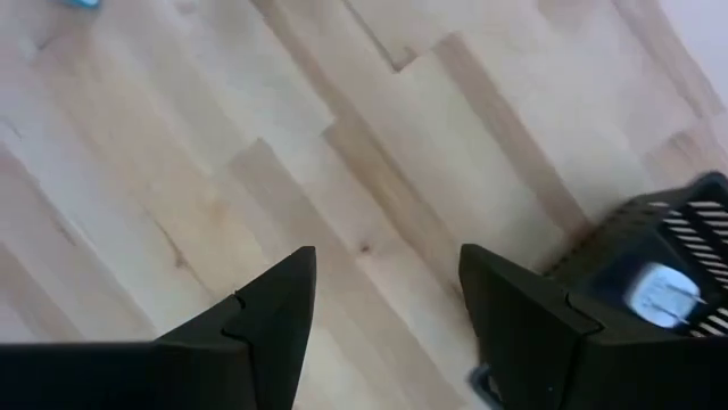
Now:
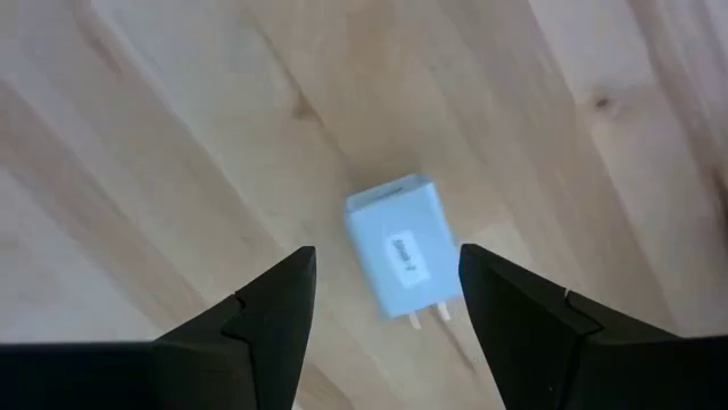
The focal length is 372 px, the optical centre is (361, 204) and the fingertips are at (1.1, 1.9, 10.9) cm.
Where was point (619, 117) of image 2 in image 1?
[379, 256]
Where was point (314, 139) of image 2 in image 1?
[187, 279]
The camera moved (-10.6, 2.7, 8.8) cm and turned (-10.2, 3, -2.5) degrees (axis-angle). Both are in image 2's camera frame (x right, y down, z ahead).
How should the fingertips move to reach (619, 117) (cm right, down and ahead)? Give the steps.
Same point in image 1: (379, 256)
Lens distortion: small
With the camera's turn undone = (379, 256) rotated by (10.2, -3, 2.5) degrees = (359, 190)
Shift in x = 359 - 619 = -260 px
Pixels from centre = 359 - 361 = -2 px
Depth = (focal length · move right - pixels from centre · move ahead) / shift = (372 · (-10.6) - (-2) · 8.8) / (-260) = (-3943.2 - (-17.6)) / (-260) = -3925.6 / (-260) = 15.1 cm
Right of the camera = (x - centre x) · depth / focal length = (619 - 361) · 15.1 / 372 = 10.5 cm
Down from the camera = (y - centre y) · depth / focal length = (117 - 204) · 15.1 / 372 = -3.5 cm
From the fingertips = (right, down, depth) - fingertips = (10.5, -3.5, 15.1) - (1.1, 1.9, 10.9) = (9.4, -5.4, 4.2) cm
If I closed now, would that point be between the fingertips? no
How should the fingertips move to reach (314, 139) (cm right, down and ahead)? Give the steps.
Same point in image 1: (187, 279)
Lens distortion: small
With the camera's turn undone = (187, 279) rotated by (10.2, -3, 2.5) degrees = (164, 205)
Shift in x = 164 - 314 = -150 px
Pixels from centre = 164 - 361 = -197 px
Depth = (focal length · move right - pixels from centre · move ahead) / shift = (372 · (-10.6) - (-197) · 8.8) / (-150) = (-3943.2 - (-1733.6)) / (-150) = -2209.6 / (-150) = 14.7 cm
Right of the camera = (x - centre x) · depth / focal length = (314 - 361) · 14.7 / 372 = -1.9 cm
Down from the camera = (y - centre y) · depth / focal length = (139 - 204) · 14.7 / 372 = -2.6 cm
From the fingertips = (right, down, depth) - fingertips = (-1.9, -2.6, 14.7) - (1.1, 1.9, 10.9) = (-3.0, -4.5, 3.8) cm
If I closed now, would that point be between the fingertips? no
